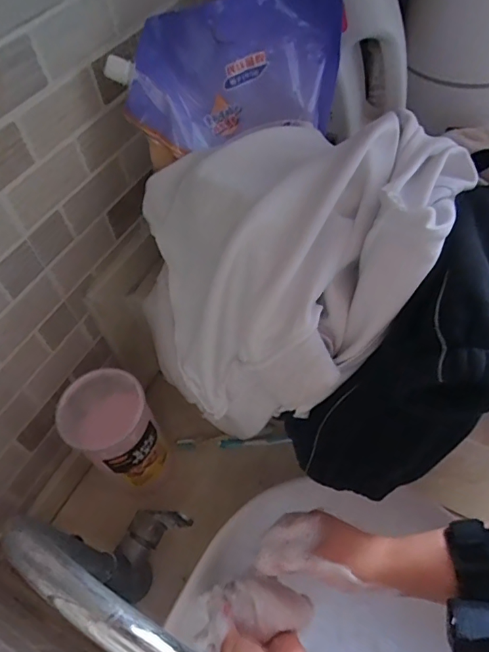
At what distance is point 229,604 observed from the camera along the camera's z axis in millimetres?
417

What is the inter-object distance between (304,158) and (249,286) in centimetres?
15.8

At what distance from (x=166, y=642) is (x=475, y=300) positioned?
294mm

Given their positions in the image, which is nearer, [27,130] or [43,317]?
[27,130]

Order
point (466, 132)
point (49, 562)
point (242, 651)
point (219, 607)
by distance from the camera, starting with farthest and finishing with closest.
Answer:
point (466, 132) > point (219, 607) > point (242, 651) > point (49, 562)

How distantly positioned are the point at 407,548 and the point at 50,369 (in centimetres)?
43.1

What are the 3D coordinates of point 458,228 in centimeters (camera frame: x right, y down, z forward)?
(17.9, -8.2, 38.9)

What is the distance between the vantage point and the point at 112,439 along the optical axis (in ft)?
1.696

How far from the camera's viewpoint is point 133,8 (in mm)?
467

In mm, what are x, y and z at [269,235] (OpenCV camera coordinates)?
(21, -74, 384)

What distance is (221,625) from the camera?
39.4 cm

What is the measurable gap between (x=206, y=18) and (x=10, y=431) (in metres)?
0.493

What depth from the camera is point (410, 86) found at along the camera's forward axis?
695mm

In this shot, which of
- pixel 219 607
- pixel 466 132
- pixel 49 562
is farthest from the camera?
pixel 466 132

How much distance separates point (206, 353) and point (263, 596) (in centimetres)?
22.6

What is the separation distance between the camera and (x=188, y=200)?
0.446 metres

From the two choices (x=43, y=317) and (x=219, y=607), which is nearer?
(x=219, y=607)

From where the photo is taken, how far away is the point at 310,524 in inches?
16.83

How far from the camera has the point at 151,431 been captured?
572 millimetres

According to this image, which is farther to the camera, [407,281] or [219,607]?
[219,607]

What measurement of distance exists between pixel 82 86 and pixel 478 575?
0.552 meters

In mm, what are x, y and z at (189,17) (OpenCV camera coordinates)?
(-53, -301, 453)

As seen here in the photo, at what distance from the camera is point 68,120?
0.453 meters
